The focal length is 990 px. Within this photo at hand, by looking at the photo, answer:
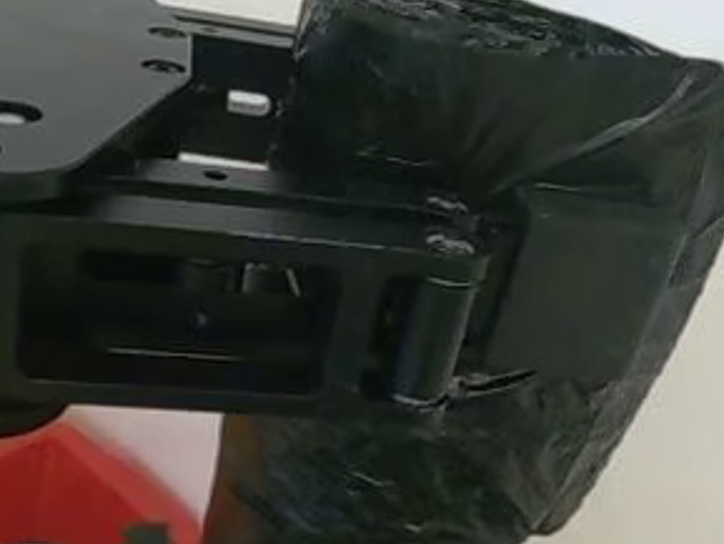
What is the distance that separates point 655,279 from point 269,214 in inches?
1.85

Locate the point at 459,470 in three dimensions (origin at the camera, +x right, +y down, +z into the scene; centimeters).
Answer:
(1.2, 2.5, 12.5)

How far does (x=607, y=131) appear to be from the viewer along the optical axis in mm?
108

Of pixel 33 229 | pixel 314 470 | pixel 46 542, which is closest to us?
pixel 33 229

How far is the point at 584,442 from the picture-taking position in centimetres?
13.2

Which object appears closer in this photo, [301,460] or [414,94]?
[414,94]

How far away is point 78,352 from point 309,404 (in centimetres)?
2.8

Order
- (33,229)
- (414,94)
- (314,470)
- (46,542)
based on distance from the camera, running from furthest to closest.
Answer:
1. (46,542)
2. (314,470)
3. (414,94)
4. (33,229)

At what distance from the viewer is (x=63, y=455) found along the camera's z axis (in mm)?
405

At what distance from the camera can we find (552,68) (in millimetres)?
106

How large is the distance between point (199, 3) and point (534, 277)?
0.880 ft

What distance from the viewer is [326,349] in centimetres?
10.1

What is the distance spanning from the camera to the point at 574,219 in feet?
0.355

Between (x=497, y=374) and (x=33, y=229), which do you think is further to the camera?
(x=497, y=374)

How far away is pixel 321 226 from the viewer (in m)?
0.099

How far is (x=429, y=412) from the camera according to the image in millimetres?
103

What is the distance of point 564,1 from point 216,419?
206mm

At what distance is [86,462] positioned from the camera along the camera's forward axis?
0.399 metres

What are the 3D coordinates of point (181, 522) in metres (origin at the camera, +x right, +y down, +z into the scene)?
(-0.073, 0.102, 0.392)

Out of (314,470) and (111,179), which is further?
(314,470)

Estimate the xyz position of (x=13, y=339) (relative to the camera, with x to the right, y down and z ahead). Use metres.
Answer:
(-0.030, 0.006, 0.082)

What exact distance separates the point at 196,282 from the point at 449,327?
26 mm

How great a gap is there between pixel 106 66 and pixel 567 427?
7.1 centimetres
